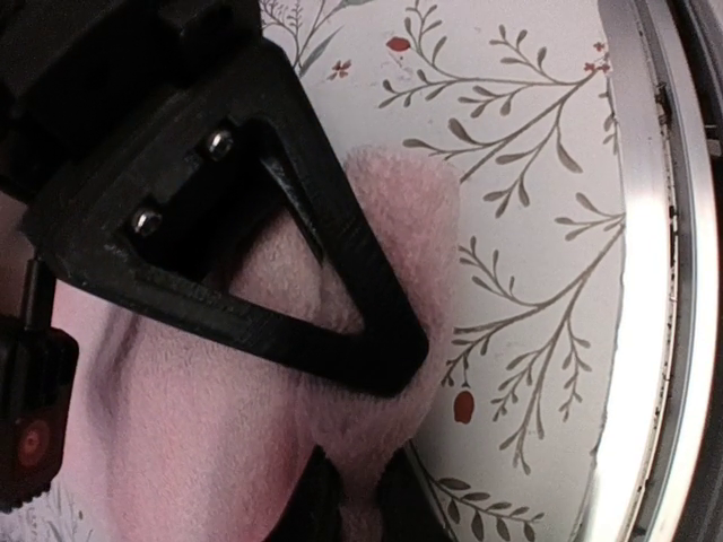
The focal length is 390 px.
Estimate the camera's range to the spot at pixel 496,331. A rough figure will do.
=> About 0.09 metres.
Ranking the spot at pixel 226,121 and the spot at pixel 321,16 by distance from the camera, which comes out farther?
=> The spot at pixel 321,16.
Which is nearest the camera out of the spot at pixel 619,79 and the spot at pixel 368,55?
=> The spot at pixel 619,79.
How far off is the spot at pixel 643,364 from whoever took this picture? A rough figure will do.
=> About 0.08 metres.
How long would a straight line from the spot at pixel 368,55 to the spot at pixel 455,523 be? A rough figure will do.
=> About 0.16 metres.
